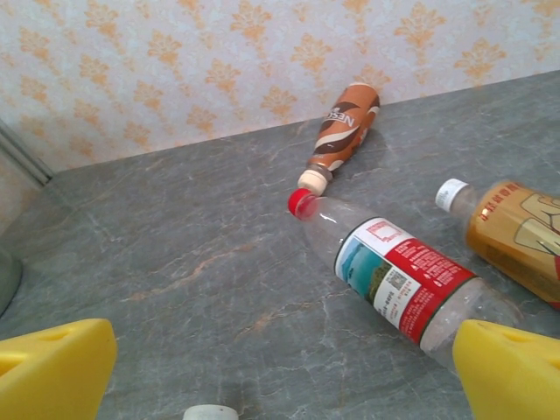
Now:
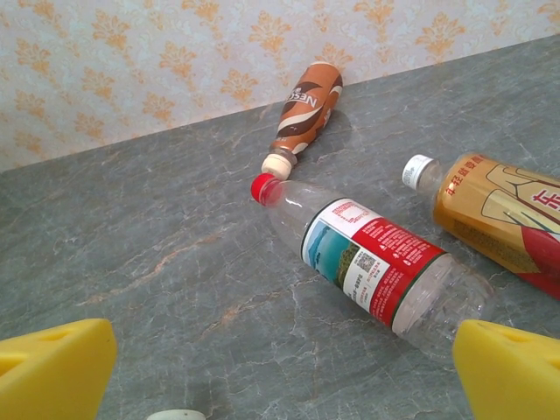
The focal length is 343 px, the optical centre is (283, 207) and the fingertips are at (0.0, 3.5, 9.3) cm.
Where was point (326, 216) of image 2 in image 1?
[361, 234]
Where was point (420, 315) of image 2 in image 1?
[448, 335]
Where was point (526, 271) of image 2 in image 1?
[558, 300]
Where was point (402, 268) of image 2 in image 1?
[433, 288]
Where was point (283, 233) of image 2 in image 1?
[317, 246]
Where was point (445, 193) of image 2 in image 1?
[479, 219]
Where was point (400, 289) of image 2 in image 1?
[430, 308]
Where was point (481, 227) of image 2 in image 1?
[514, 254]
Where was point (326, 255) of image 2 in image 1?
[359, 271]
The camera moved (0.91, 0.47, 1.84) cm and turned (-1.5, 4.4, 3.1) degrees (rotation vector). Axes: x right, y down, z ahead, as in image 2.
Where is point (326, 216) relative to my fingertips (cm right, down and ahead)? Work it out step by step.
In image 1: (361, 234)
Lens distortion: small
Without the rotation = (361, 234) rotated by (1.5, -4.4, -3.1) degrees = (335, 221)
Shift in x = 335 - 326 = 9 px, too small to triangulate
Depth by eye ≈ 26.5 cm
Right of the camera = (x - centre x) · depth / focal length = (326 - 283) · 26.5 / 343 = 3.3 cm
Down from the camera = (y - centre y) · depth / focal length = (216 - 207) · 26.5 / 343 = 0.7 cm
Offset = (right, down, depth) - fingertips = (3.3, 0.7, 26.5) - (0.0, 3.5, 9.3) = (3.3, -2.8, 17.2) cm
Between the fingers? no
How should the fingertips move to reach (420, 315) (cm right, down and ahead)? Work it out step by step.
In image 1: (448, 335)
Lens distortion: small
Without the rotation = (448, 335) rotated by (1.5, -4.4, -3.1) degrees = (421, 313)
Shift in y = 313 - 315 = -2 px, too small to triangulate
Depth by eye ≈ 20.5 cm
Right of the camera = (x - centre x) · depth / focal length = (420 - 283) · 20.5 / 343 = 8.2 cm
Down from the camera = (y - centre y) · depth / focal length = (315 - 207) · 20.5 / 343 = 6.5 cm
Offset = (right, down, depth) - fingertips = (8.2, 6.5, 20.5) - (0.0, 3.5, 9.3) = (8.2, 3.0, 11.2) cm
Between the fingers? no
